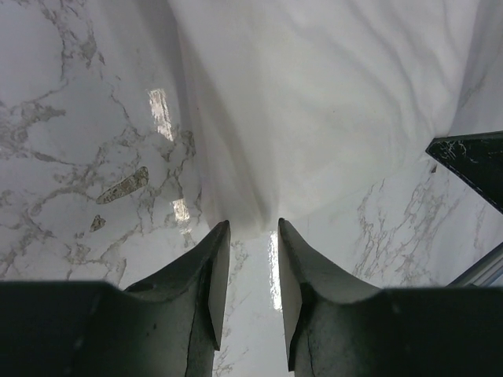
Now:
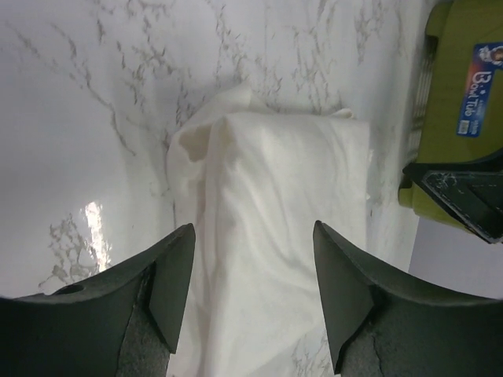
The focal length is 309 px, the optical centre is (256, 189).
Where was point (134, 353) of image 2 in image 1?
on the gripper
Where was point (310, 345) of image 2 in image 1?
[388, 211]
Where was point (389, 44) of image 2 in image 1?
out of view
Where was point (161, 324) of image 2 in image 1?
on the gripper
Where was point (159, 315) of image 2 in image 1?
on the gripper
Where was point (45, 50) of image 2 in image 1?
out of view
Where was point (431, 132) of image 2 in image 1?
out of view
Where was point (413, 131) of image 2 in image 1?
out of view
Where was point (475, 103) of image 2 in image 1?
out of view
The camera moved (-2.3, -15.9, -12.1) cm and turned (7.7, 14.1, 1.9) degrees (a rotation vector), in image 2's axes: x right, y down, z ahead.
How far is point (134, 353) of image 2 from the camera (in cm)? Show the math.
Match in image 1: it moves with the camera, so can't triangulate
Depth ~ 7.6 cm
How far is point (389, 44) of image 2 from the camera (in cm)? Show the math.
Match in image 1: out of view, so can't triangulate
Depth ~ 37.1 cm
